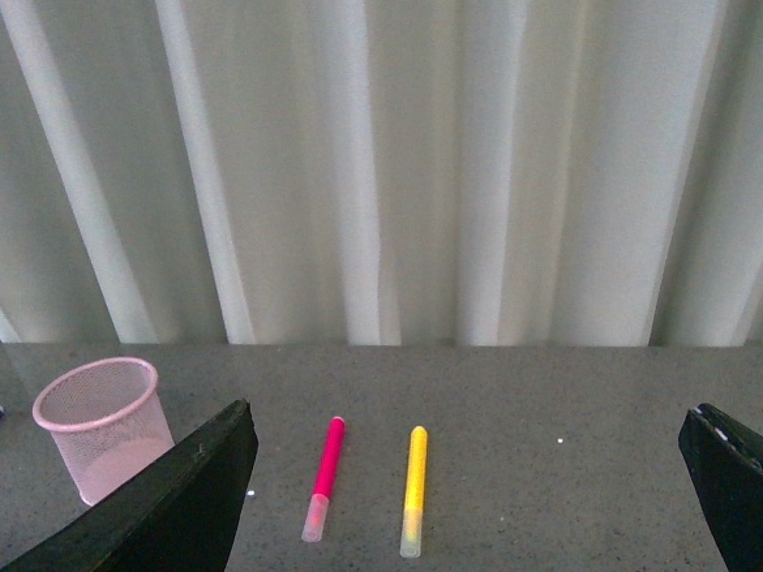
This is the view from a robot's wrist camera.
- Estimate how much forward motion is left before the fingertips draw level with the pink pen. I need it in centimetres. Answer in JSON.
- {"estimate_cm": 20.7}
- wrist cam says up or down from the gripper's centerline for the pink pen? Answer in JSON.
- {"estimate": "down"}
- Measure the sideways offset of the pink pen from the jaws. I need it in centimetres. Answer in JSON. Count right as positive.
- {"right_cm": -9.1}
